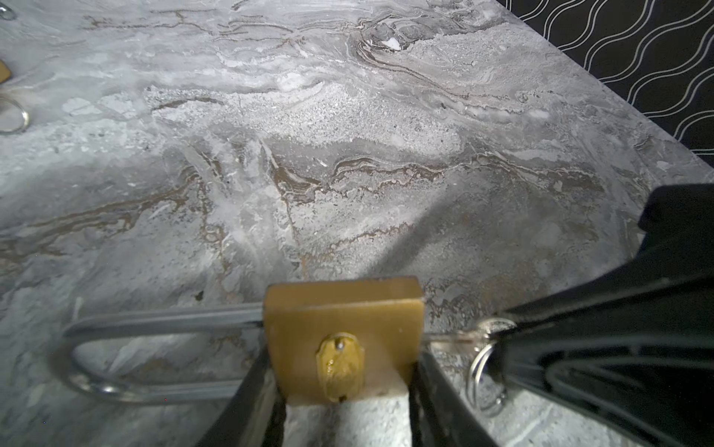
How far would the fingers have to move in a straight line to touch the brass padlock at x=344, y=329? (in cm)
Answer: 3.2 centimeters
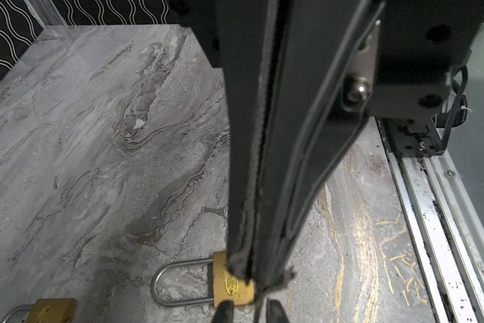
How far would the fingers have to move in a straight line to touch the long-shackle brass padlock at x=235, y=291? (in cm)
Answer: 20.7 centimeters
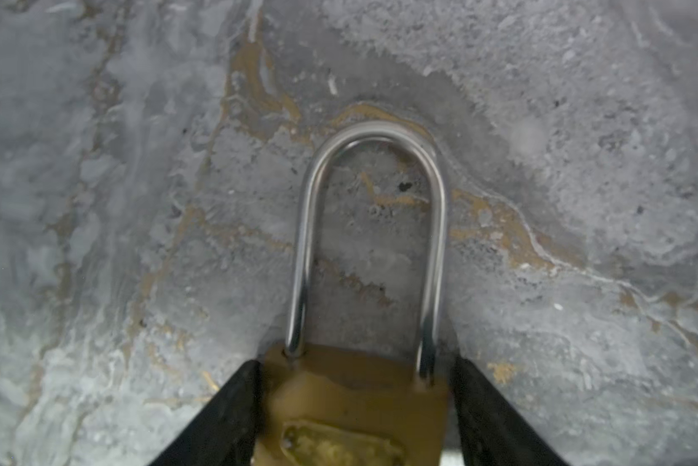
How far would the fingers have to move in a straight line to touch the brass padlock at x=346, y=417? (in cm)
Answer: 1.3 centimeters
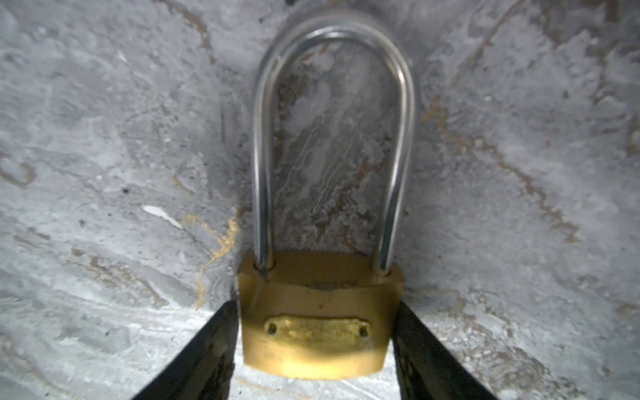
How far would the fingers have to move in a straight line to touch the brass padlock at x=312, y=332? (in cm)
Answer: 1.7 centimeters
